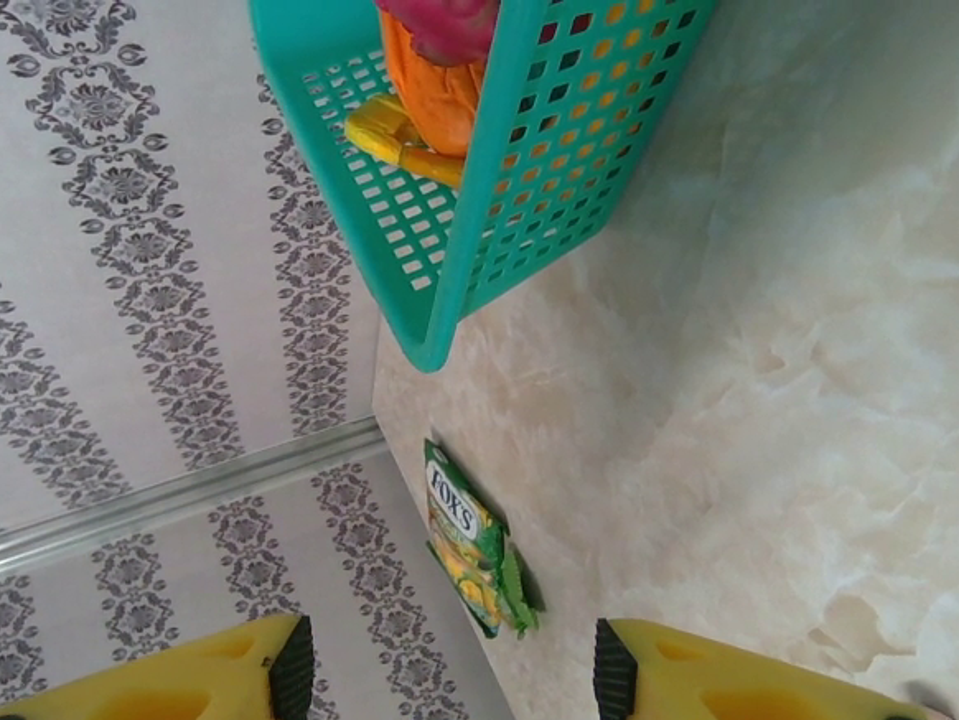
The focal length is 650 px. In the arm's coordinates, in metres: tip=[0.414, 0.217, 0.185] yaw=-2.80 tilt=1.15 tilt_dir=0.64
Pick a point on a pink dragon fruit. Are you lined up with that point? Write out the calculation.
Pink dragon fruit: at (452, 32)
Spot straight below the gripper: right of the picture
Error right in the picture ≈ -0.188 m
Error up in the picture ≈ 0.037 m
Picture right, in the arm's axes = (cos(yaw), sin(yaw)) = (cos(-2.80), sin(-2.80)) = (-0.942, -0.335)
Picture up, in the arm's axes = (-sin(yaw), cos(yaw)) = (0.335, -0.942)
Move = error right × picture right + error up × picture up = -0.188 × (-0.942, -0.335) + 0.037 × (0.335, -0.942) = (0.189, 0.028) m
Target = tip + move = (0.414, 0.217) + (0.189, 0.028) = (0.603, 0.245) m
Distance to move = √(0.189² + 0.028²) = 0.191 m
Lined up (within 0.02 m)? 0.191 ≥ 0.02, so no
